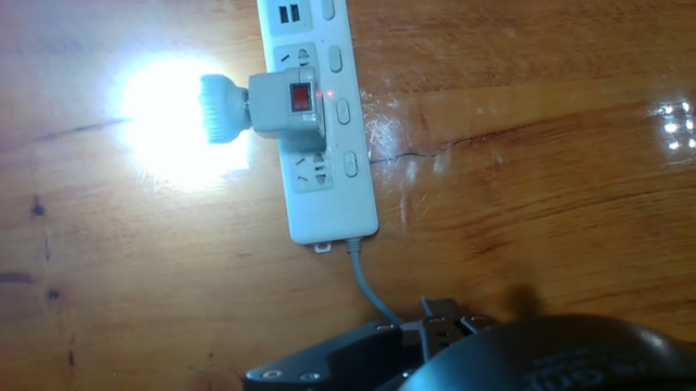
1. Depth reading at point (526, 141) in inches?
16.4
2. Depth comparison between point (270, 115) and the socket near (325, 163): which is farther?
socket near (325, 163)
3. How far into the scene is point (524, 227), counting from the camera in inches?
16.2
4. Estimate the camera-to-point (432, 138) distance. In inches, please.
16.4
